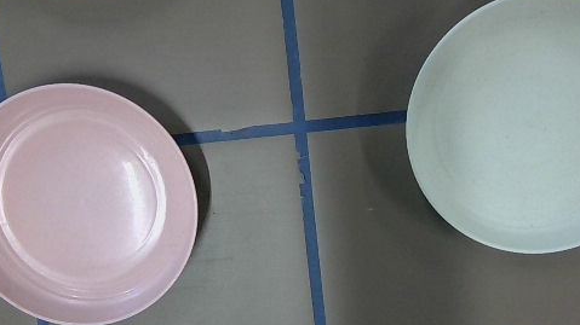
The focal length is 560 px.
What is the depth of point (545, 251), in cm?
44.3
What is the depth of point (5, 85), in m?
0.467
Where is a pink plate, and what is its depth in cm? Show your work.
Position in the image: (75, 199)
Edges: (75, 85), (75, 324)
Apparent span = 324 - 85 = 239 px
Real span ≈ 20.4 cm
Distance from the camera = focal length × real span / apparent span = 560 × 20.4 / 239 = 47.8 cm
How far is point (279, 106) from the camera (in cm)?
45.9
